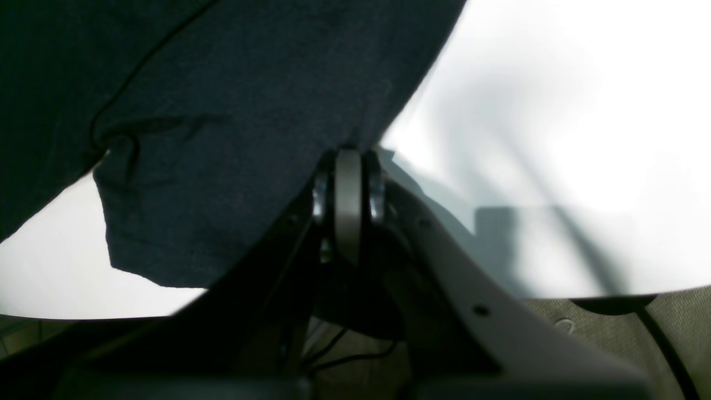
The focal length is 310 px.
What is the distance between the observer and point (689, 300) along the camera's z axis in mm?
655

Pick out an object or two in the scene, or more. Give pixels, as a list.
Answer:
- cloth (249,110)
